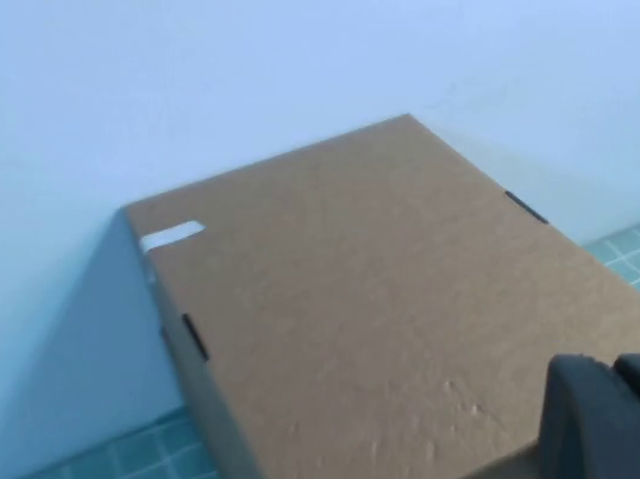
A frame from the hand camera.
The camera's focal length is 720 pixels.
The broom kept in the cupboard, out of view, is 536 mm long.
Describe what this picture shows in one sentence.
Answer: A large brown cardboard box stands by a pale wall above a teal tiled floor, with part of a dark gripper at the lower right.
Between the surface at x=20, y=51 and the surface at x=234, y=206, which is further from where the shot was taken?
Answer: I think the surface at x=234, y=206.
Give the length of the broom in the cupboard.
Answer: The broom is 536 mm long.
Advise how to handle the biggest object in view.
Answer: Support it from below and avoid crushing it.
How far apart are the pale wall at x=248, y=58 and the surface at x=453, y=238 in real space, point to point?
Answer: My estimate is 18.4 cm.
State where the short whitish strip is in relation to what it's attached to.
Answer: The whitish strip is on the left corner of the box's top.
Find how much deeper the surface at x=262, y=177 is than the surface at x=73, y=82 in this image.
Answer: Estimated 9.4 cm.
